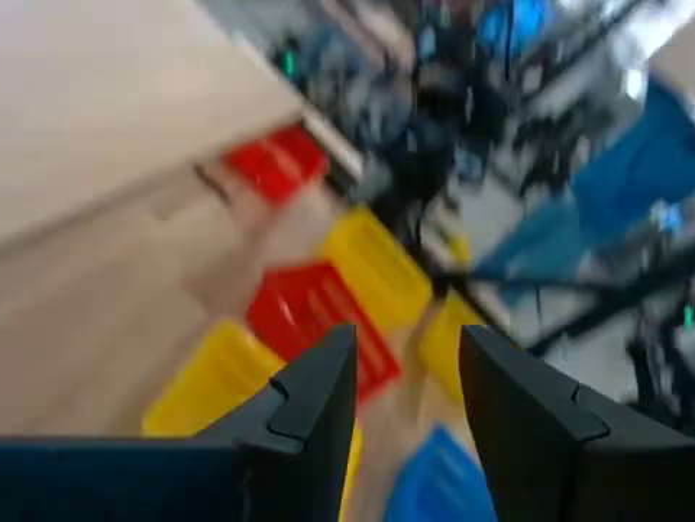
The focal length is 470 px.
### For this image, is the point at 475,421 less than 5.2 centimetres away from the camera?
no

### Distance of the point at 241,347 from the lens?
around 38 centimetres

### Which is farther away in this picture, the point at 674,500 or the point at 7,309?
the point at 7,309

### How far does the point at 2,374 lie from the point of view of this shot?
around 30 centimetres

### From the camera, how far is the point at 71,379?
around 33 centimetres

